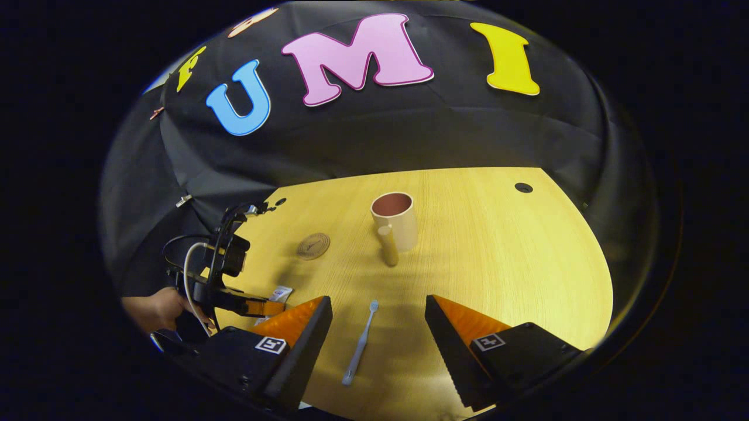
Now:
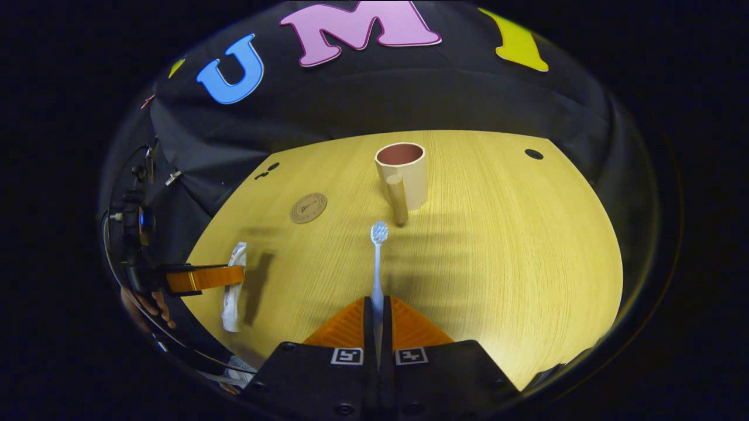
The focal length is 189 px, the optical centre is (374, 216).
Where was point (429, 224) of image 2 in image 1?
[418, 264]
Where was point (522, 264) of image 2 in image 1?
[500, 297]
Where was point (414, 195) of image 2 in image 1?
[404, 241]
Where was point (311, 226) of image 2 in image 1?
[315, 263]
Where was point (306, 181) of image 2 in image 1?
[311, 220]
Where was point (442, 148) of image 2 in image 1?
[435, 190]
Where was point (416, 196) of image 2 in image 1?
[406, 242]
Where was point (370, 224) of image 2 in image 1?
[367, 264]
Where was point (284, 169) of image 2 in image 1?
[291, 205]
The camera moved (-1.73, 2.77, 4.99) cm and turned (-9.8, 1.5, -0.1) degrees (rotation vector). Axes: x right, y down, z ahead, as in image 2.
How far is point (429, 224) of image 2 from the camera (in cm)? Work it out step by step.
Same point in image 1: (418, 264)
Lens distortion: too large to triangulate
Depth by eye ≈ 28.9 cm
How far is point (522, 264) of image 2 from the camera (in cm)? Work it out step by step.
Same point in image 1: (500, 297)
Lens distortion: too large to triangulate
Depth by eye ≈ 19.6 cm
